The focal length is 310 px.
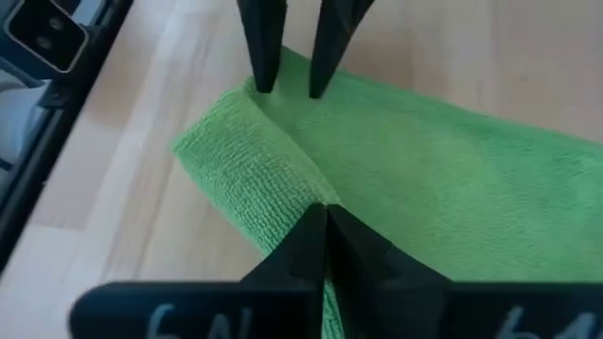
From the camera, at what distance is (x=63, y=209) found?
192 millimetres

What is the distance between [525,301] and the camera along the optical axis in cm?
3.3

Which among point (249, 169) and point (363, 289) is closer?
point (363, 289)

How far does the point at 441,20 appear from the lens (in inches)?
7.50

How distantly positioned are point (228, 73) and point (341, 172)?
110 millimetres

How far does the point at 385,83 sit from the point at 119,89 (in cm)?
19.2

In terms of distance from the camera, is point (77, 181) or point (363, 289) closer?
point (363, 289)

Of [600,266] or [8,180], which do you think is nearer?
[600,266]

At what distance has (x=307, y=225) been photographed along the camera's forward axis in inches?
3.40

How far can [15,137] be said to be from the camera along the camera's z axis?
224 millimetres

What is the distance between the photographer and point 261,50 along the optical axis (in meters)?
0.148

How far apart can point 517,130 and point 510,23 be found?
0.250 feet

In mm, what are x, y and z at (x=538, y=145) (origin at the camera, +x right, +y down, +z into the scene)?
(114, -11, 144)

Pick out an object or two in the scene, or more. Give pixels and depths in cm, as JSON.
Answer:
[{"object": "green towel", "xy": [443, 169], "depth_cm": 14.9}]

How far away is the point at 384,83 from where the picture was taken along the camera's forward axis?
0.575 ft

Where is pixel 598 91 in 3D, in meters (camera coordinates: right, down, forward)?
(0.151, -0.039, 0.152)

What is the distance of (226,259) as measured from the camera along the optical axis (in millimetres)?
157

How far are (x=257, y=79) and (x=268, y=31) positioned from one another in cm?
2.3
